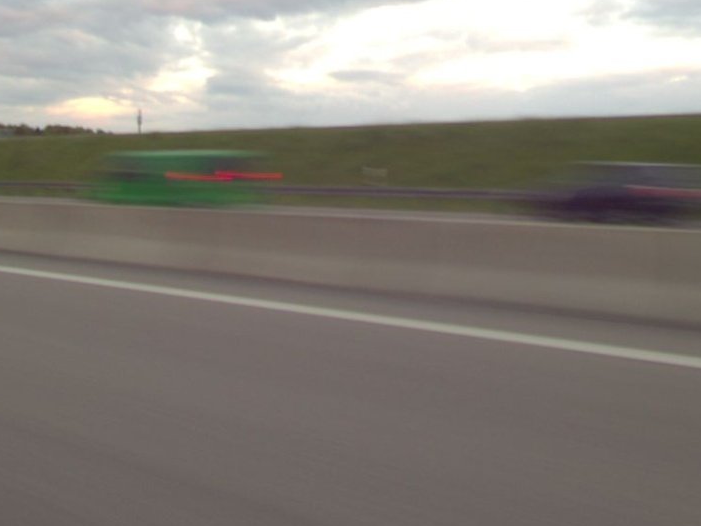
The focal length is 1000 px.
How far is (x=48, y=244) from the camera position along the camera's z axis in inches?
604

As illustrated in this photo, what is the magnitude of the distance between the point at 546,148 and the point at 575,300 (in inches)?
1130

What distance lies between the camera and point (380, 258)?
429 inches

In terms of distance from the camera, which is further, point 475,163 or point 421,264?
point 475,163

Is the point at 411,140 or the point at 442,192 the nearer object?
the point at 442,192

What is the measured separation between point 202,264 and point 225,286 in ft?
3.27

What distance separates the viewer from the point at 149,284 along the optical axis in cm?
1198

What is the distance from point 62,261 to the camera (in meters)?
14.8

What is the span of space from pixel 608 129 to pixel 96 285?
2791 centimetres

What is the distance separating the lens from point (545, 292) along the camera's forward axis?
9.45m

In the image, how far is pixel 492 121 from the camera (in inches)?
1604

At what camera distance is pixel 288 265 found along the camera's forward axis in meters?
11.8

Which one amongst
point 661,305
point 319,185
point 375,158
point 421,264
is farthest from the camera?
point 375,158

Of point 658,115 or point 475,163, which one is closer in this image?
point 658,115

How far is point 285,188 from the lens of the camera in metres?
22.4

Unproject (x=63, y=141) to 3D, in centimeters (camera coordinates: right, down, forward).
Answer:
(-1817, -749, 6279)

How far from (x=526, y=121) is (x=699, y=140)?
8.00m

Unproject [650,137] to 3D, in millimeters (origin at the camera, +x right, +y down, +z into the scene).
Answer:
(10520, -4261, 34636)

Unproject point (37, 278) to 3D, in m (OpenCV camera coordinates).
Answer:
(-4.07, 0.18, 13.08)

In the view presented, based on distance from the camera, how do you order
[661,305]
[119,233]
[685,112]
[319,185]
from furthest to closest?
1. [685,112]
2. [319,185]
3. [119,233]
4. [661,305]

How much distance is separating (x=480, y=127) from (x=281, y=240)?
2985cm

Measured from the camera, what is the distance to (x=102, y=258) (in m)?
14.3

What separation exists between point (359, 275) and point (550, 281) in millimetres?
2374
